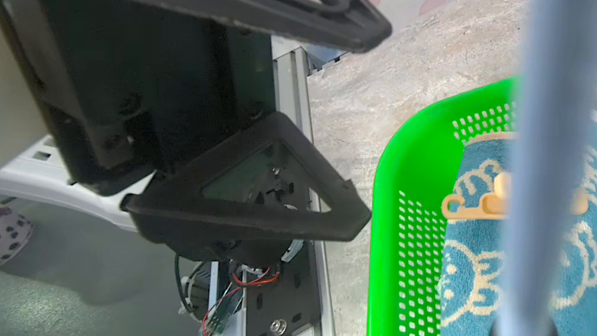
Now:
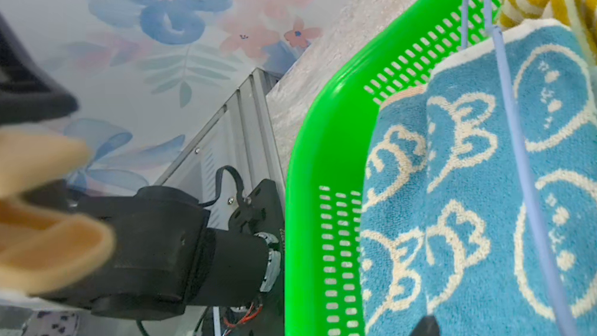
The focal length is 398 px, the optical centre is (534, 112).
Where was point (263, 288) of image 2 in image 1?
[284, 258]
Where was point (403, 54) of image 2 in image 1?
[495, 107]
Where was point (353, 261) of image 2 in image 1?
[416, 262]
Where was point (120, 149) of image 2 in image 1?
hidden
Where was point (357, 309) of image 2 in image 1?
[416, 303]
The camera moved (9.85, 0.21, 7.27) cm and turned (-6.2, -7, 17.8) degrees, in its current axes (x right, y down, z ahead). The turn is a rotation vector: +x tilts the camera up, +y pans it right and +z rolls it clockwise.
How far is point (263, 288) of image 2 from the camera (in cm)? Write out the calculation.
In image 1: (284, 258)
Lens distortion: small, but non-square pixels can throw off triangulation
Estimated depth ≈ 36.9 cm
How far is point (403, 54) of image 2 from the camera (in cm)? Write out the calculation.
In image 1: (495, 107)
Lens distortion: small
With the camera's turn undone = (495, 107) rotated by (6.2, 7, -17.8) degrees = (537, 69)
Shift in x = 537 − 403 = 134 px
Pixels from centre = 537 − 534 = 3 px
Depth = (focal length × move right − pixels from centre × move ahead) ÷ shift = (398 × 9.85 − 3 × 7.27) ÷ 134 = (3920.3 − 21.81) ÷ 134 = 3898.49 ÷ 134 = 29.1 cm
